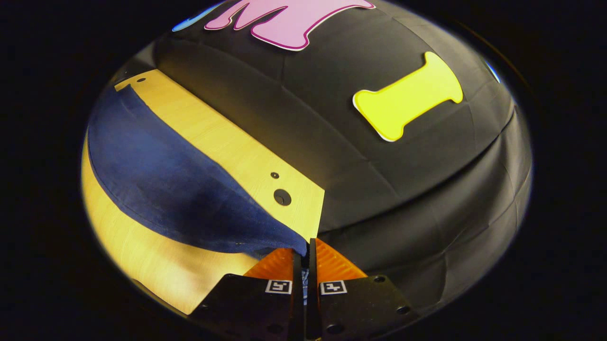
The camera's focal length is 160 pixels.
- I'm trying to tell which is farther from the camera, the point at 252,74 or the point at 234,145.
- The point at 234,145
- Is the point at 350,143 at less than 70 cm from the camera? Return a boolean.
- True
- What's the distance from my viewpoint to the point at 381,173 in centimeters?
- 38.4 cm
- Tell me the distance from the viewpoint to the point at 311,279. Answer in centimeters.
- 6.5 cm
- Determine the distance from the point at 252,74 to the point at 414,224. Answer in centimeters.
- 69.1 cm
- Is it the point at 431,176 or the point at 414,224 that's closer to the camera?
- The point at 431,176
